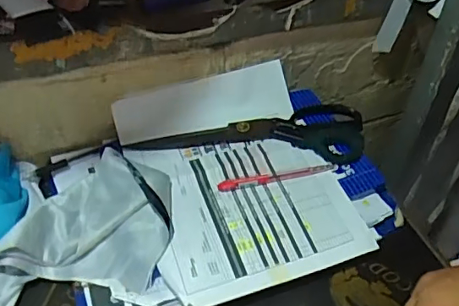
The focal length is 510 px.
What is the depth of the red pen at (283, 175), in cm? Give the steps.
Opposite edges: (217, 187), (335, 165)
Actual size across the line of sight ≈ 13.5 cm
Size in the image = sqrt((335 - 217)^2 + (187 - 165)^2) = 120 px
Distance from the camera = focal length * actual size / size in the image = 510 * 13.5 / 120 = 57.4 cm
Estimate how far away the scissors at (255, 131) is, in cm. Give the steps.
Opposite edges: (122, 145), (354, 162)
Actual size across the line of sight ≈ 28.5 cm
Size in the image = sqrt((354 - 122)^2 + (162 - 145)^2) = 233 px
Distance from the camera = focal length * actual size / size in the image = 510 * 28.5 / 233 = 62.4 cm
